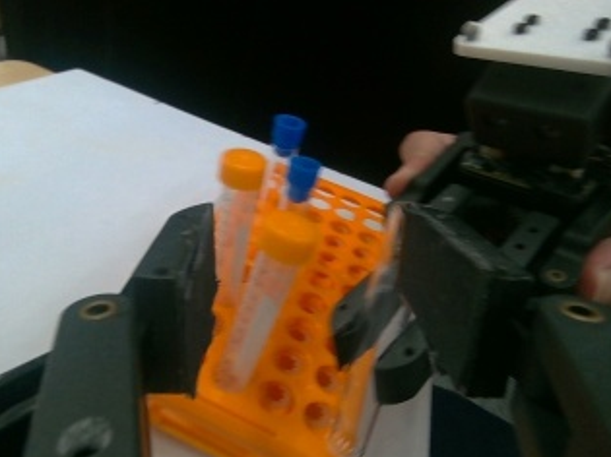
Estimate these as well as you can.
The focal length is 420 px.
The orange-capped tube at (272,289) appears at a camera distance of 15.9 cm.
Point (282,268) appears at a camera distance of 15.3 cm.
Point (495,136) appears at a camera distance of 18.5 cm.
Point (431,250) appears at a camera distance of 9.0 cm.
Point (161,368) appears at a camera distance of 7.5 cm.
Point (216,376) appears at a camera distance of 18.4 cm.
